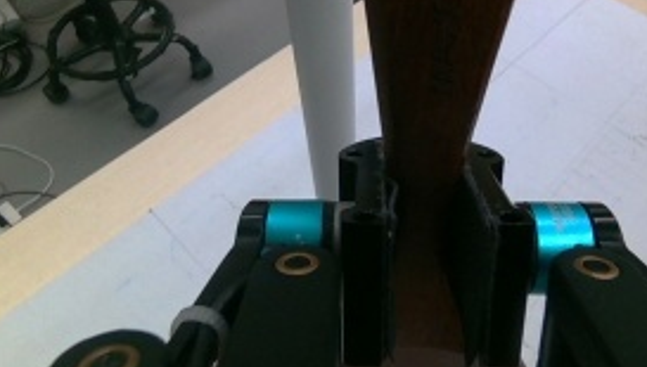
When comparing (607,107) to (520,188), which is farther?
(607,107)

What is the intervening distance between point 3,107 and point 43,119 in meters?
0.134

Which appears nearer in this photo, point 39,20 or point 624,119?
point 624,119

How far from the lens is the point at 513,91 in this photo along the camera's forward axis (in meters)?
0.557

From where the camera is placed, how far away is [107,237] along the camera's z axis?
0.493m

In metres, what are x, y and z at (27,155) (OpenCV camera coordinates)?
(-0.768, -0.076, 1.395)

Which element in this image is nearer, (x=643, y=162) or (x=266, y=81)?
(x=643, y=162)

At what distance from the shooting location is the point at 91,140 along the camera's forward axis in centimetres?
140.6

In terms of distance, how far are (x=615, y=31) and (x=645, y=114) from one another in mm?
131

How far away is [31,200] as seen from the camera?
1.324 m

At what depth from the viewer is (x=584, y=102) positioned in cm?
54.3

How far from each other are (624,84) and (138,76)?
1.297 m

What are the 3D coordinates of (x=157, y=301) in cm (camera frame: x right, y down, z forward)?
(-13.7, 9.8, 44.5)

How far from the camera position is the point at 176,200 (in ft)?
1.641

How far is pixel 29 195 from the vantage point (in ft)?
4.361

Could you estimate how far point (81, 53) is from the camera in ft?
4.614

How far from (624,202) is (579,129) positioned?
0.307 feet
